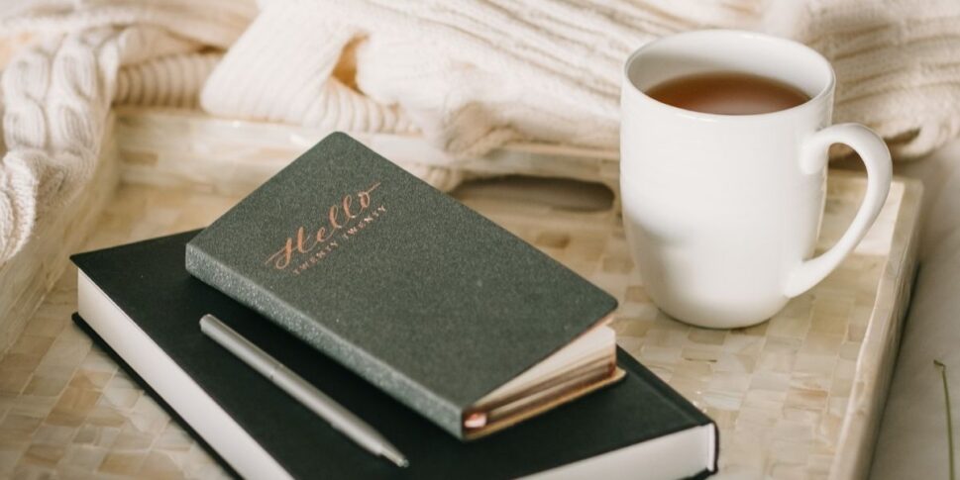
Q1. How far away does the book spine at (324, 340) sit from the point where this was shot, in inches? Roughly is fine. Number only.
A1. 26

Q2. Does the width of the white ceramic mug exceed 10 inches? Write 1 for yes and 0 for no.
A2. 0

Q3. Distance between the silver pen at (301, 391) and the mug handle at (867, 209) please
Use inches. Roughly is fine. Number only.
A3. 9

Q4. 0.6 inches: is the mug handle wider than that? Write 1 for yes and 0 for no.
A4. 1

